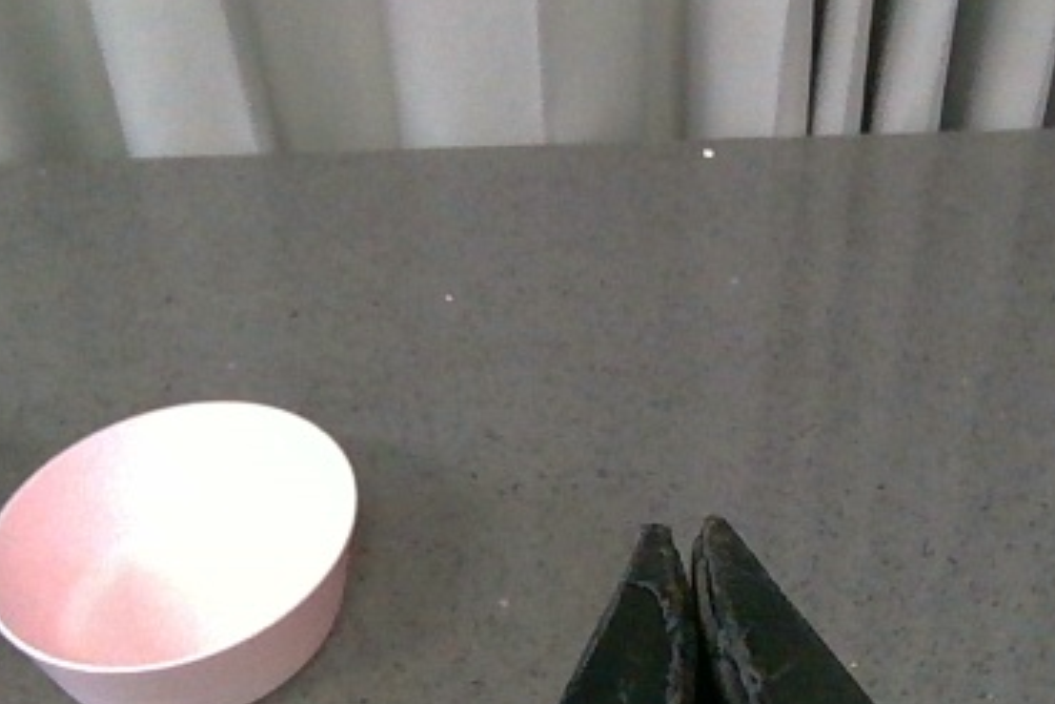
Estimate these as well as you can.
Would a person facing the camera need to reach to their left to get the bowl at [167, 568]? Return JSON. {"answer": "no"}
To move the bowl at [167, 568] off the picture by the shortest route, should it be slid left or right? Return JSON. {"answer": "left"}
